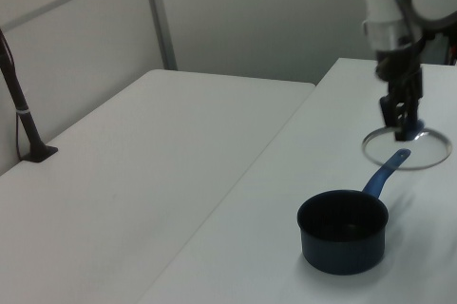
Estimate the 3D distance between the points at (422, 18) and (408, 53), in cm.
13.7
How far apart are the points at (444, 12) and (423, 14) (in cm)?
2.9
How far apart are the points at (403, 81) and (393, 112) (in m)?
0.06
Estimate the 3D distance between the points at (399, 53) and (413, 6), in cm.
15.2
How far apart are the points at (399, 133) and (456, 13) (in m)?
0.27
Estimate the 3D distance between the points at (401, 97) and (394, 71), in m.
0.05
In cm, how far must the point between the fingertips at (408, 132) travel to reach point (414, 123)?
2.9
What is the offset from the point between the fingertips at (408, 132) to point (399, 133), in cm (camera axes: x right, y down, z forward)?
-2.3, 0.7, -4.0
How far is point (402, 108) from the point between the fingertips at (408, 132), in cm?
7.5
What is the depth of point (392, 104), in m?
1.00
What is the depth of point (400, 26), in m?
0.94
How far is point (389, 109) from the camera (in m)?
1.02
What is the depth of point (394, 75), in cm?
99.8
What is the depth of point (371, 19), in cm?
95.7
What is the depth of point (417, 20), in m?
0.85
